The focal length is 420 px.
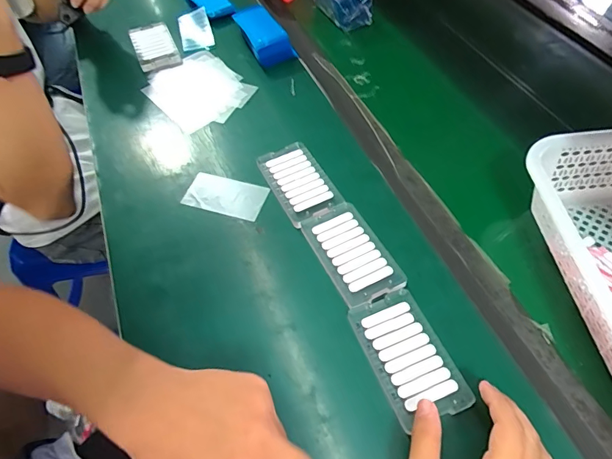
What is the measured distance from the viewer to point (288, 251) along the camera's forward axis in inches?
18.95

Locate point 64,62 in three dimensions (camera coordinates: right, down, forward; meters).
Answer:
(-0.576, -0.398, 1.012)

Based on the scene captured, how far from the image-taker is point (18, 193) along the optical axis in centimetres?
56.0

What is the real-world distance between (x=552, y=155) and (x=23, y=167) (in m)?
0.634

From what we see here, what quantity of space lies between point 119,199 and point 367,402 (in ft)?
1.312

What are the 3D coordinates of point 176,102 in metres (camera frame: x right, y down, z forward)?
(-0.198, -0.193, 0.648)

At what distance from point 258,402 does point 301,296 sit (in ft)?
0.567

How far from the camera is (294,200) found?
0.515 m

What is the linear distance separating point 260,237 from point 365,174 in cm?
16.7

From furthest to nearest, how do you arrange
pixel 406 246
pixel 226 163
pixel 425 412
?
pixel 226 163, pixel 406 246, pixel 425 412

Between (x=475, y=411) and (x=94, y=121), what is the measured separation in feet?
2.069

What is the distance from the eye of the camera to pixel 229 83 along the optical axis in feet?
2.184

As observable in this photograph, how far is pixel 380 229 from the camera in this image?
1.745 feet

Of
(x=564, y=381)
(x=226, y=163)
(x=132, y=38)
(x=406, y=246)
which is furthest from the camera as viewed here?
(x=132, y=38)

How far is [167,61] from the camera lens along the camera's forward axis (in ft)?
2.304

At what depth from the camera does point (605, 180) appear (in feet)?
1.660

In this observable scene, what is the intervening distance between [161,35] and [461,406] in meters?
0.742

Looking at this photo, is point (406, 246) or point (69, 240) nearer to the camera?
point (406, 246)

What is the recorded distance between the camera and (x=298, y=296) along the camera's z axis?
44.7cm

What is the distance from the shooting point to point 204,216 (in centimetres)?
52.2

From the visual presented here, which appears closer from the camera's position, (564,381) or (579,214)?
(564,381)

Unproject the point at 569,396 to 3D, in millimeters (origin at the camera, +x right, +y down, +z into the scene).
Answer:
(237, 150, 381)

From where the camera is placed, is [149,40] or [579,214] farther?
[149,40]
